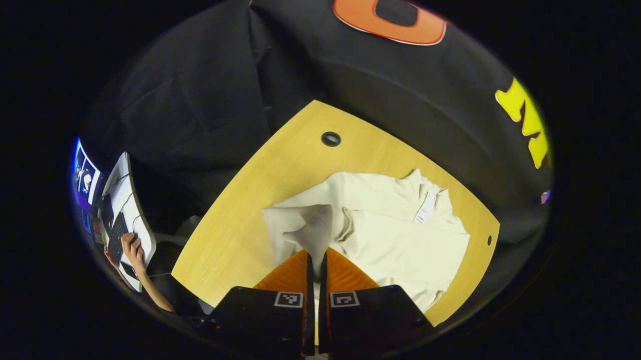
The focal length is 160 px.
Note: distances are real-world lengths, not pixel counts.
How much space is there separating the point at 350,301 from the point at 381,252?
286 mm

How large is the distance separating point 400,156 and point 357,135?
0.481ft

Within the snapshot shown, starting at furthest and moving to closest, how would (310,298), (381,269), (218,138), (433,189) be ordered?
(218,138) → (433,189) → (381,269) → (310,298)

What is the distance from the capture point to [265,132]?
757mm

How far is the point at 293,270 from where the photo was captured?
0.316ft

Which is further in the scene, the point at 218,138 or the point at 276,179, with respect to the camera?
the point at 218,138

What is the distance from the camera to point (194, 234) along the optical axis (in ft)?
0.896

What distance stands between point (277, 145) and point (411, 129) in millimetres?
384

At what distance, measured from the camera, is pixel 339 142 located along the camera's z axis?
1.369 feet

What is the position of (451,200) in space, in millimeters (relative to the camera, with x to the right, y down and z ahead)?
(423, 63, 378)

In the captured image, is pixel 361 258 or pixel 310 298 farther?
pixel 361 258

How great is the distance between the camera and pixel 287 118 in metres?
0.677

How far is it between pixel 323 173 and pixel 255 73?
503 mm

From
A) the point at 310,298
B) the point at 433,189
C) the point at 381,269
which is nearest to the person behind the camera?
the point at 310,298

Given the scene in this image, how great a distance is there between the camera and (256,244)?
0.945 feet

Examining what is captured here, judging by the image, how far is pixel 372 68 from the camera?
0.936 feet

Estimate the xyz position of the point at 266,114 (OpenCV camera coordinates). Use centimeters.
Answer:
(-25.0, -37.4, 67.2)

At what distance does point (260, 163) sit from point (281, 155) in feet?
0.183

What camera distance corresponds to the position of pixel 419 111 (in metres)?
0.320

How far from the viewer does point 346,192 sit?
0.350 m

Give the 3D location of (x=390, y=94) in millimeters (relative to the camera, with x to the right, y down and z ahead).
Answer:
(188, -264, 328)

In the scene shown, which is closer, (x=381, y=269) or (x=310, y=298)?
(x=310, y=298)

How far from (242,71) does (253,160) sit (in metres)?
0.405
